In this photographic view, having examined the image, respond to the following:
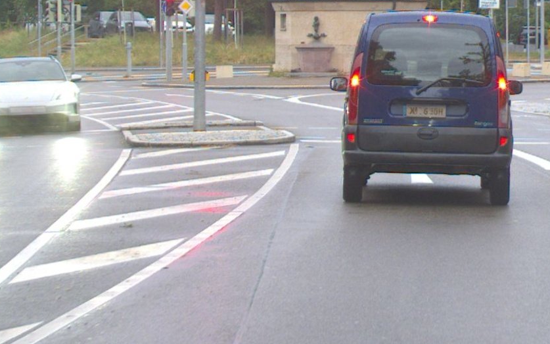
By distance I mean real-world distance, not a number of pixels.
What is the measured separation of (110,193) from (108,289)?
9.12m

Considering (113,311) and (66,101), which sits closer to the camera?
(113,311)

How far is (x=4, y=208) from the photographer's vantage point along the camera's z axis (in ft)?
71.0

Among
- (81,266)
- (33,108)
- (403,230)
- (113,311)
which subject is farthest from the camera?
(33,108)

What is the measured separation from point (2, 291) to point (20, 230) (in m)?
4.67

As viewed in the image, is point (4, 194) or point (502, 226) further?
point (4, 194)

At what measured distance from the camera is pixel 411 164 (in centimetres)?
2082

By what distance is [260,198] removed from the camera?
21949 mm

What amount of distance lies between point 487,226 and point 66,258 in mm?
4110

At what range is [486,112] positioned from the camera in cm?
2074

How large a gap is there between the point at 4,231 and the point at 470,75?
4.62 meters

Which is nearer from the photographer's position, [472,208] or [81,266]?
[81,266]

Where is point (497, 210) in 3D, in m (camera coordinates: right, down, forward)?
(2.03, 0.35, 20.52)

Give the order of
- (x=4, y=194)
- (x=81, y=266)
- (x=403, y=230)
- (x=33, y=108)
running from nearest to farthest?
(x=81, y=266) → (x=403, y=230) → (x=4, y=194) → (x=33, y=108)

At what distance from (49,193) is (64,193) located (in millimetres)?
155

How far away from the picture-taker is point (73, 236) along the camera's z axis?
60.1 ft

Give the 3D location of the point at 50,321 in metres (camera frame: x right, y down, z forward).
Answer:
(-1.24, 0.82, 12.63)

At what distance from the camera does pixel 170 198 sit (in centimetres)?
2230

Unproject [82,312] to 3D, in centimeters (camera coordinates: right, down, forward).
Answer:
(-109, 79, 1291)

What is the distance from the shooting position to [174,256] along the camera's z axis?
1626 centimetres

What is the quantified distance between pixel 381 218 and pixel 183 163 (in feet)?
30.7

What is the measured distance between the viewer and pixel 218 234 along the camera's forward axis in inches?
701

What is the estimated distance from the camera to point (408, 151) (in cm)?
2077
